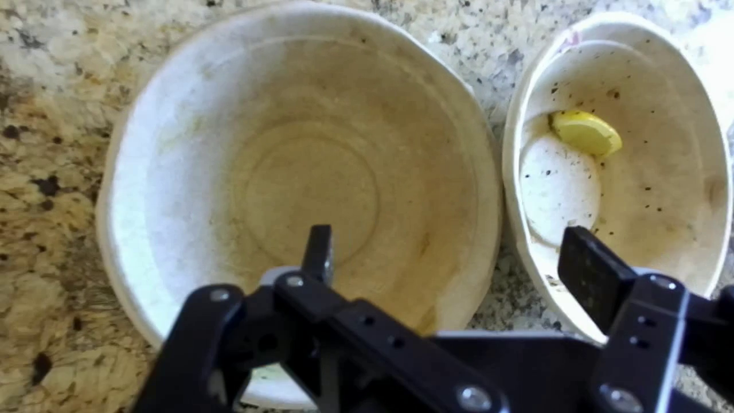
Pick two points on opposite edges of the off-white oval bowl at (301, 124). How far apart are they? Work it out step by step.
Actual size ≈ 19.8 cm
Edges: (104, 179), (495, 160)
Size in pixels = √((495 - 104)² + (179 - 160)²) = 391 px
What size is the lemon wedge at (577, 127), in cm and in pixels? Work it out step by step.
Actual size ≈ 5.5 cm
Edges: (551, 113), (618, 149)
Size in pixels = √((618 - 551)² + (149 - 113)²) = 76 px
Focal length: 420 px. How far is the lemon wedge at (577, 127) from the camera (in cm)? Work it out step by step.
Depth = focal length × actual size / size in pixels = 420 × 5.5 / 76 = 30.4 cm
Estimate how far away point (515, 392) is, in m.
0.079
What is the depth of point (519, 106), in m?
0.238
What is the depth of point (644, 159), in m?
0.307
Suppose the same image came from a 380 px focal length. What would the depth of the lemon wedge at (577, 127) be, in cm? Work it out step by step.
Depth = focal length × actual size / size in pixels = 380 × 5.5 / 76 = 27.5 cm
